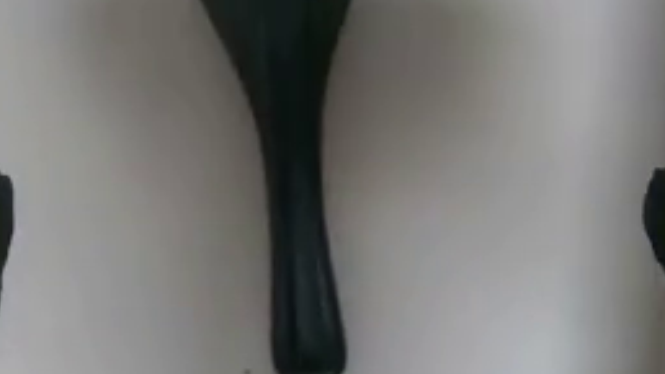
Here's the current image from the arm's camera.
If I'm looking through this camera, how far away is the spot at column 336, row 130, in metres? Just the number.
0.250
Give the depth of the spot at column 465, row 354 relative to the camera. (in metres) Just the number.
0.247
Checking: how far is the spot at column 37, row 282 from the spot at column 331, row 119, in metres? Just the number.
0.098
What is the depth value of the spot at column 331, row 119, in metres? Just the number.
0.250
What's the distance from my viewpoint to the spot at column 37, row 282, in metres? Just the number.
0.243
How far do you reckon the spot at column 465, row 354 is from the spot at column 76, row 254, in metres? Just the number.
0.117
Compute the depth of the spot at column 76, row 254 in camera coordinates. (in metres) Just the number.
0.243
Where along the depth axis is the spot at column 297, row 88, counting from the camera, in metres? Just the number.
0.239
